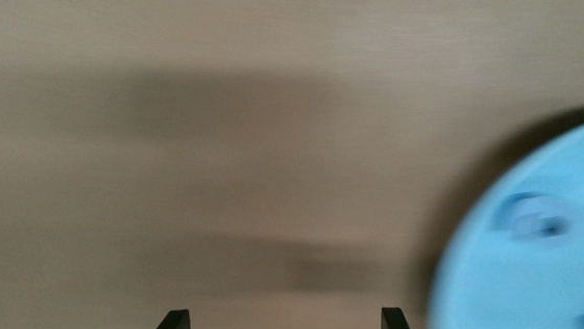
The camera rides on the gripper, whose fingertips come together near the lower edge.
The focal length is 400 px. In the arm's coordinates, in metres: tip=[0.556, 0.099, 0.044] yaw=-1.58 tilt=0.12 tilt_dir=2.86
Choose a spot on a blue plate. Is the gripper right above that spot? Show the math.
Blue plate: at (535, 294)
Where the gripper would land: (292, 269)
Gap right in the picture ≈ 0.126 m
Gap up in the picture ≈ -0.013 m
Picture right, in the arm's axes = (cos(yaw), sin(yaw)) = (cos(-1.58), sin(-1.58)) = (-0.009, -1.000)
Picture up, in the arm's axes = (-sin(yaw), cos(yaw)) = (1.000, -0.009)
Move = gap right * picture right + gap up * picture up = 0.126 * (-0.009, -1.000) + (-0.013) * (1.000, -0.009) = (-0.014, -0.126) m
Target = tip + move = (0.556, 0.099) + (-0.014, -0.126) = (0.542, -0.027) m
Length of the move = sqrt((-0.014)^2 + (-0.126)^2) = 0.127 m
Lined up (within 0.02 m)? 0.127 >= 0.02, so no
